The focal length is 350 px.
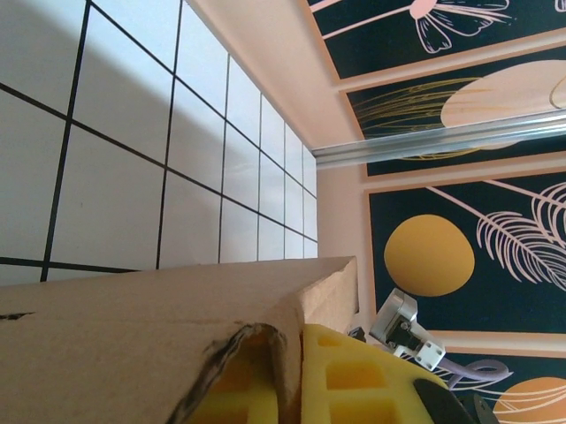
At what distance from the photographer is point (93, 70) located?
0.263 m

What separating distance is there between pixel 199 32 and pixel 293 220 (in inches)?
13.68

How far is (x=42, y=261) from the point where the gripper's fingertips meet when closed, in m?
0.194

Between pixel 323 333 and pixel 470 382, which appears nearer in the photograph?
pixel 323 333

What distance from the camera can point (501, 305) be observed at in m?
0.684

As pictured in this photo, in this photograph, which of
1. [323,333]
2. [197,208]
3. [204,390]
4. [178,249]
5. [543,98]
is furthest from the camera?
[543,98]

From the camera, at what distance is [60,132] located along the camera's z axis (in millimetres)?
234

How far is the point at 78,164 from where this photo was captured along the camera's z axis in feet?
0.803

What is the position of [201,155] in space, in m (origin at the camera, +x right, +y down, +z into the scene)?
(-0.088, -0.065, 0.386)

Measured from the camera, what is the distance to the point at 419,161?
804 millimetres

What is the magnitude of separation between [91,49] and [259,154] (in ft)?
0.955

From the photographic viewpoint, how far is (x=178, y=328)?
7.8 centimetres

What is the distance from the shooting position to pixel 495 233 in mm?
716

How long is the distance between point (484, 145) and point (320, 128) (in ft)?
1.173

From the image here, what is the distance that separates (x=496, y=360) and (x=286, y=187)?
52.3cm

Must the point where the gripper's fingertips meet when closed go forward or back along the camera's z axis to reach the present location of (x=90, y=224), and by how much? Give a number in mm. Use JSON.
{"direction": "forward", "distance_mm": 156}

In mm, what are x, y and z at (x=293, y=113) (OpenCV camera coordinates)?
(23, -195, 678)

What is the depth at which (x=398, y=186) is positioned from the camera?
2.655ft

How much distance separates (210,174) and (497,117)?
0.635 metres

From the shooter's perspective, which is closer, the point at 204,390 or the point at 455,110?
the point at 204,390

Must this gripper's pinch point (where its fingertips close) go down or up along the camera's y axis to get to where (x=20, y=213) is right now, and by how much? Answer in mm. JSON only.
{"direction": "up", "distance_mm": 35}

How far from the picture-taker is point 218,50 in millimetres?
442

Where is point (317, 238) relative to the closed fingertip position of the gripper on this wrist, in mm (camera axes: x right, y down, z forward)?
(87, 26, 750)

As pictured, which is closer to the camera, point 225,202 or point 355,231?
point 225,202

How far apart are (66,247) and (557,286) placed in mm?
799

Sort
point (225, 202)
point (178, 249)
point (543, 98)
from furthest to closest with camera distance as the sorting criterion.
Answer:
point (543, 98), point (225, 202), point (178, 249)

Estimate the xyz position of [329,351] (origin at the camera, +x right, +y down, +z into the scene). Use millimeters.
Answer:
(10, 29, 75)
